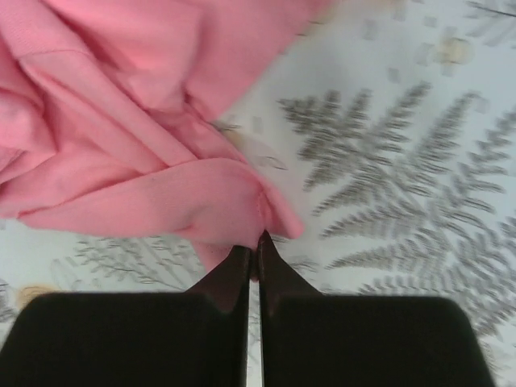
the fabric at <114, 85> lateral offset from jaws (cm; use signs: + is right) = -5.6
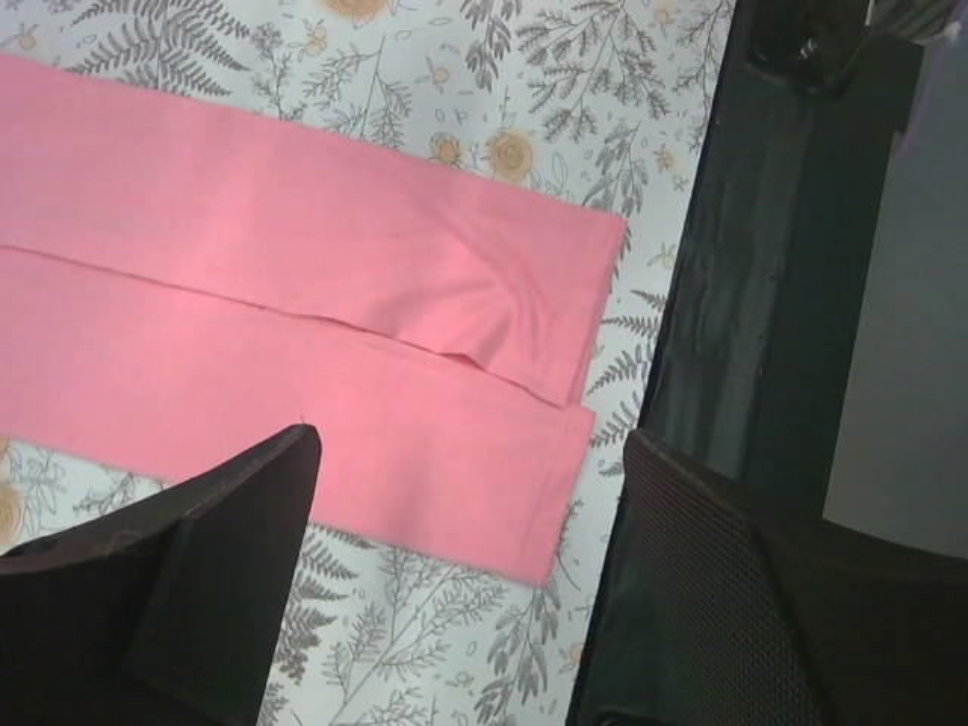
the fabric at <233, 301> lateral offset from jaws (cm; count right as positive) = -13.4
